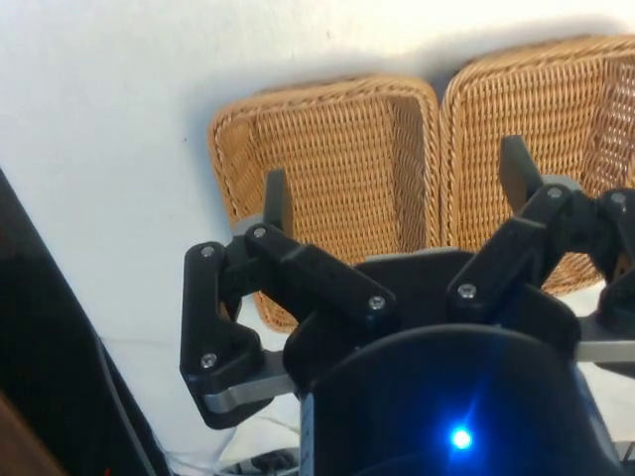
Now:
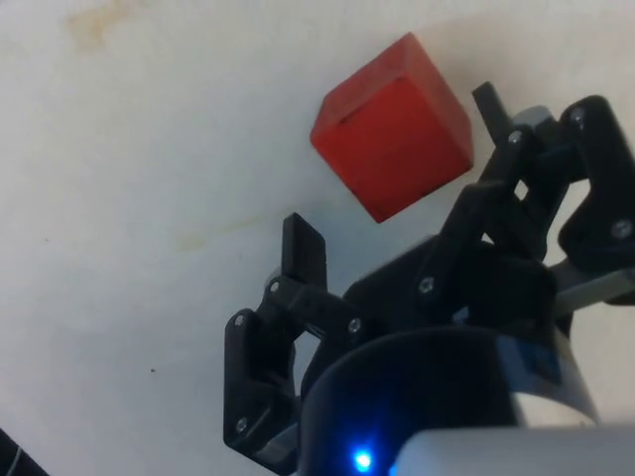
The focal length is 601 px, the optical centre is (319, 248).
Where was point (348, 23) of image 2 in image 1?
out of view
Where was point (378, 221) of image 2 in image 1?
out of view
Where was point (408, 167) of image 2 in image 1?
out of view
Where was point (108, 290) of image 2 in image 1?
out of view
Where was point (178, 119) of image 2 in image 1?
out of view
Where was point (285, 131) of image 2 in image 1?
out of view
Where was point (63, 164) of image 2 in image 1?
out of view
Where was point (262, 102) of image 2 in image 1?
out of view
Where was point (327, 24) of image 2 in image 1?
out of view
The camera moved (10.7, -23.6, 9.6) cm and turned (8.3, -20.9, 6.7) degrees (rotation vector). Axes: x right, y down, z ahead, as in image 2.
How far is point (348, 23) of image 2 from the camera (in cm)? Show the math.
Match in image 1: out of view, so can't triangulate
Depth by eye ~ 26.3 cm
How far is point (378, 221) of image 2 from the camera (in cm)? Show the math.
Match in image 1: out of view, so can't triangulate
Depth by eye ~ 26.2 cm
